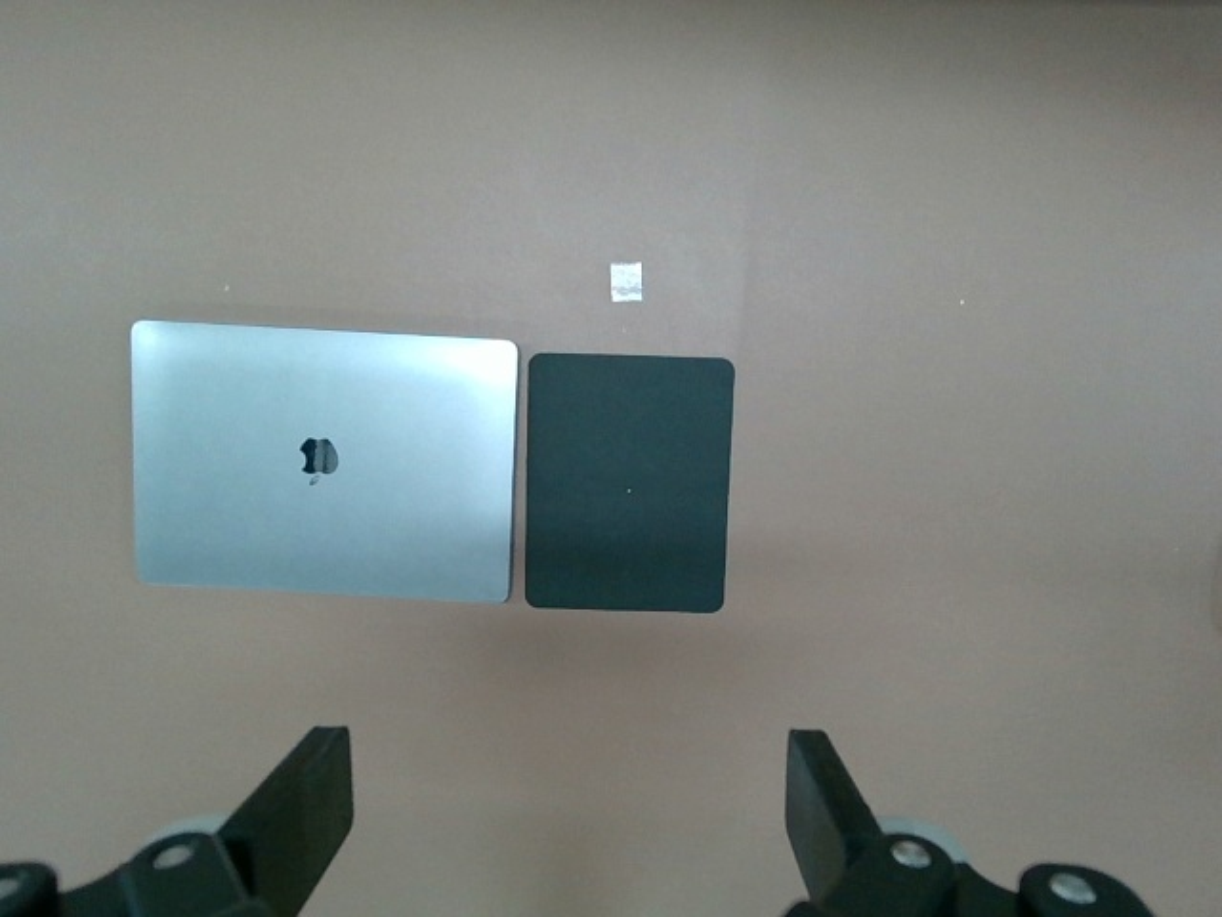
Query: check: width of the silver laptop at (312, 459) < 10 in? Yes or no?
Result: yes
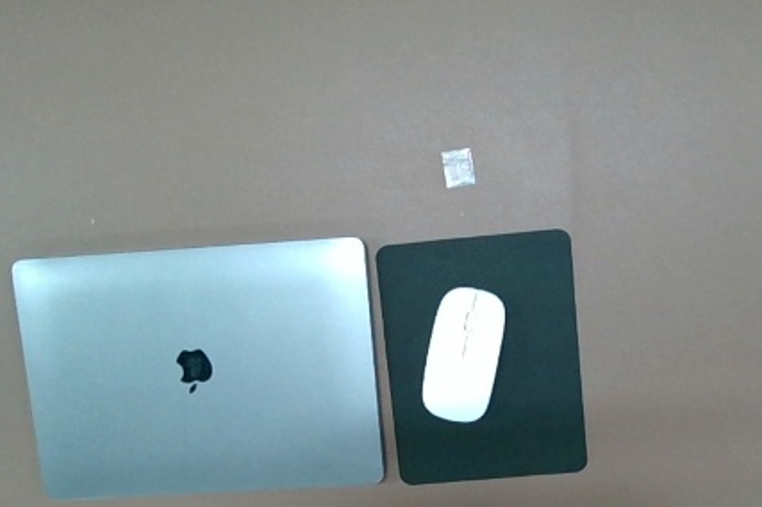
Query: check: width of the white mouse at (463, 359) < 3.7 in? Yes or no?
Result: yes
